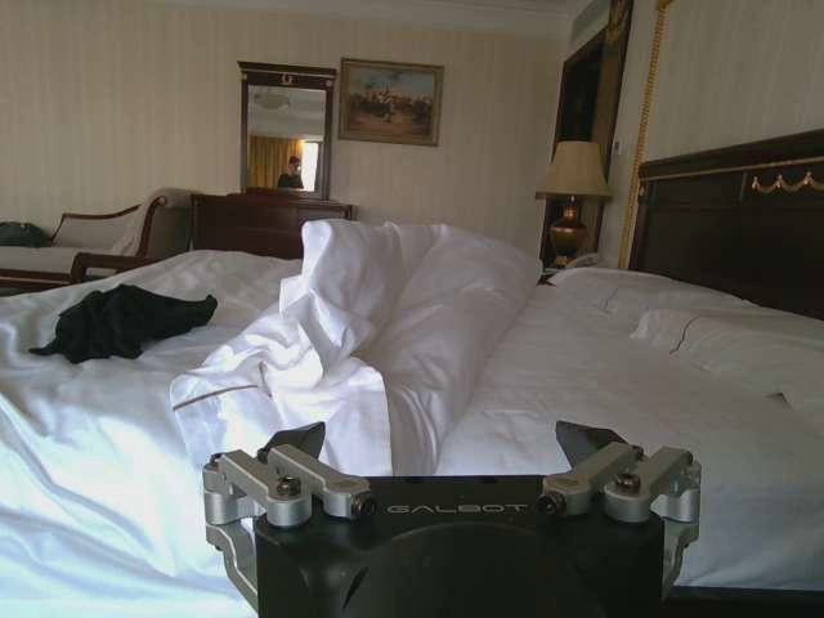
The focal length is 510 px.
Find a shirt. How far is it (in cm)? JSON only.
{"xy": [122, 321], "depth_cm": 86.0}
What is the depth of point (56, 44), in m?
3.81
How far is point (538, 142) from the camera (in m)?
4.10
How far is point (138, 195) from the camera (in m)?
4.05
